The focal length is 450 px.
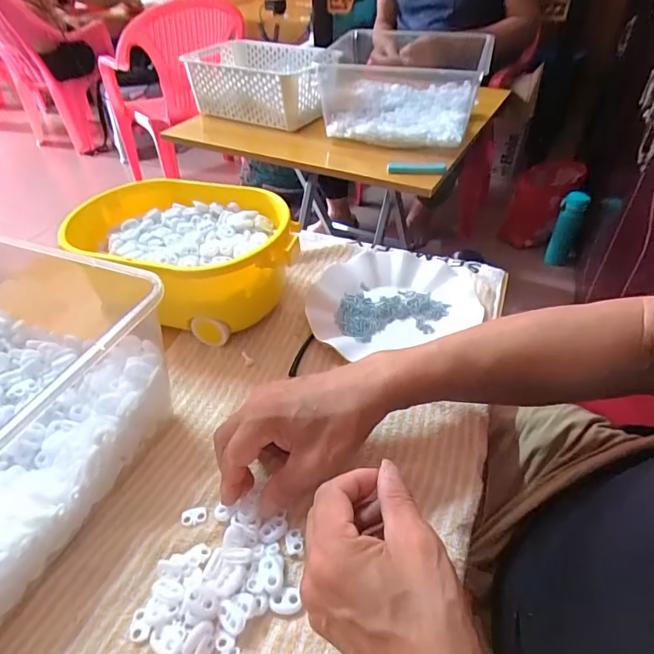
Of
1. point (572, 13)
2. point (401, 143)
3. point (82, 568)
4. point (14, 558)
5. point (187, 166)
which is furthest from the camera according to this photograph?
point (187, 166)

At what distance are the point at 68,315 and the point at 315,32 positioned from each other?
1.706 metres

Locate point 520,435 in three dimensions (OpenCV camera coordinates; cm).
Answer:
(18.7, 10.4, 43.3)

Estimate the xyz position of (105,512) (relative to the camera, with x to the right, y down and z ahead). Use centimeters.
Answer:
(-17.2, 14.3, 34.7)

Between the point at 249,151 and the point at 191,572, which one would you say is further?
the point at 249,151

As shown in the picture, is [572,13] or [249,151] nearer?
[249,151]

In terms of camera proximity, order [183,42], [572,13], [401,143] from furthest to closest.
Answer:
[572,13] → [183,42] → [401,143]

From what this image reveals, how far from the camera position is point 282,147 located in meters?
0.855

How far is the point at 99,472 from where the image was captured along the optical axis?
322 millimetres

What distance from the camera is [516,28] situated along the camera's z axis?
1.229 m

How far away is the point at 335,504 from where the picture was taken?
0.253 metres

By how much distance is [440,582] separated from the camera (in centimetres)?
22.1

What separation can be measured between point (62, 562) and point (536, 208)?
152.3 cm

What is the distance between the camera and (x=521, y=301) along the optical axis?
1.323 m

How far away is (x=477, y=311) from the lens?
478 mm

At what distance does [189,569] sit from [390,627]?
0.160 m

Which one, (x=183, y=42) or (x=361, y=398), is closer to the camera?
(x=361, y=398)

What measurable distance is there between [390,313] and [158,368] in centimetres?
24.9

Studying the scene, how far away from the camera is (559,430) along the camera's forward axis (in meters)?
0.432

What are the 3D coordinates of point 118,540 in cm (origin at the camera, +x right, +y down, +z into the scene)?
(-15.4, 15.7, 33.1)

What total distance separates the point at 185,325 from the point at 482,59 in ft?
2.693

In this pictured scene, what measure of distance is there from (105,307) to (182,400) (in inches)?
6.26

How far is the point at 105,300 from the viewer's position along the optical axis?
49.6 cm
